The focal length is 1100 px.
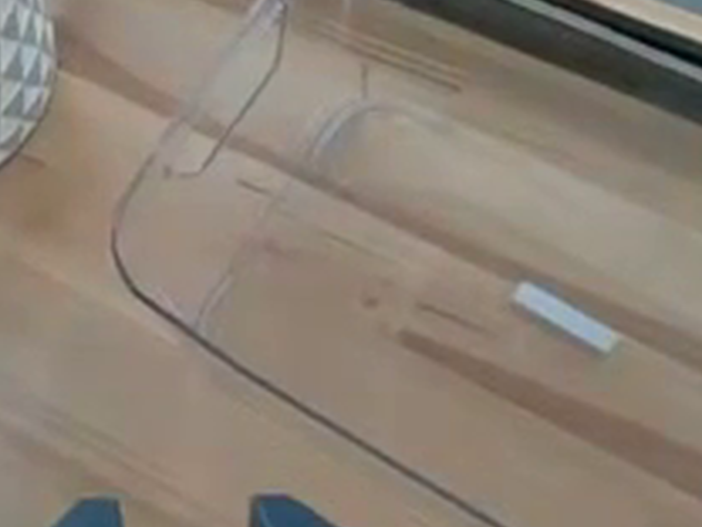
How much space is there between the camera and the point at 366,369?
1.472ft

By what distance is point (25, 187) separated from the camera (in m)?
0.479

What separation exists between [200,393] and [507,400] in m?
0.119

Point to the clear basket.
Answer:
[578,423]

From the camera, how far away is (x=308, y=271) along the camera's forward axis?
46.4 centimetres

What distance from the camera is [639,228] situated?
0.472 meters

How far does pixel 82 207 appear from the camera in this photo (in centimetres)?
47.5

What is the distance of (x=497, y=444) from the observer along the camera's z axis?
0.438 m

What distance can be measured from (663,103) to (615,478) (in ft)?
0.515

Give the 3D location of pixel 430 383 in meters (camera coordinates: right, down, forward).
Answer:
(0.029, 0.048, 0.446)

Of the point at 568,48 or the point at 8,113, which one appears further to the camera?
the point at 568,48

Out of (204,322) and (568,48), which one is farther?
(568,48)

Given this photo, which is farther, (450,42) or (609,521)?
(450,42)

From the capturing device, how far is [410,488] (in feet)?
1.414

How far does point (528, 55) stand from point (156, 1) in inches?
6.54

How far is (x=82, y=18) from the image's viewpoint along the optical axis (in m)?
0.512

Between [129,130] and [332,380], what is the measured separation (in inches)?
5.77

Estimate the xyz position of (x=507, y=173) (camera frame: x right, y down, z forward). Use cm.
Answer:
(6.1, -3.6, 48.1)
